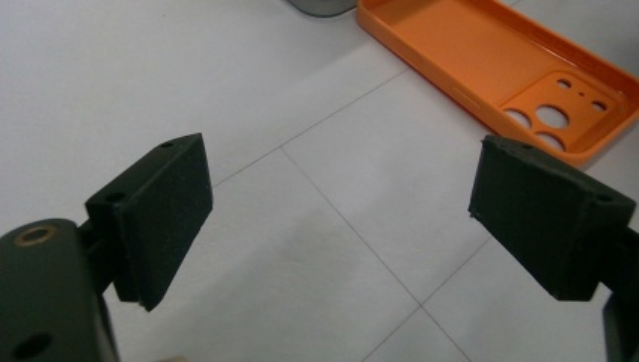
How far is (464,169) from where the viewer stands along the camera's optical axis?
156 millimetres

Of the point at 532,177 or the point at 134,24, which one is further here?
the point at 134,24

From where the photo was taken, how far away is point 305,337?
0.118 metres

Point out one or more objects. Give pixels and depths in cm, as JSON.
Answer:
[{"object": "orange phone case", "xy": [504, 71], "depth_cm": 18.5}]

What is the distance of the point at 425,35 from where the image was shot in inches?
7.86

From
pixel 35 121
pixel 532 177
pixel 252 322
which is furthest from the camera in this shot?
pixel 35 121

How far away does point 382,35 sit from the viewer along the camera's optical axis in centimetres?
19.3

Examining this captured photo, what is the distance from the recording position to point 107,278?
0.069m

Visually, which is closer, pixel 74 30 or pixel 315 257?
pixel 315 257

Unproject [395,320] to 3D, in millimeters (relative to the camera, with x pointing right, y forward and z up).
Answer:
(28, 122, -52)

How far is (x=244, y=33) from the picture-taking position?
20.1cm

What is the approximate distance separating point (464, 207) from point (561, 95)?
3.63 inches

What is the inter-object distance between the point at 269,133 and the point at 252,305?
0.081 m

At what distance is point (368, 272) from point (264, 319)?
44 millimetres

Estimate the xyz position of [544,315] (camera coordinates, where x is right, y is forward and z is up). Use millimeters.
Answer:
(86, 124, -51)

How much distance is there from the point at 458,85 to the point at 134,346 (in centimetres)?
18.3

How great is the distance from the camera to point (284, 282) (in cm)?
12.7

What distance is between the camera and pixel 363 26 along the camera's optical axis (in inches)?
7.92
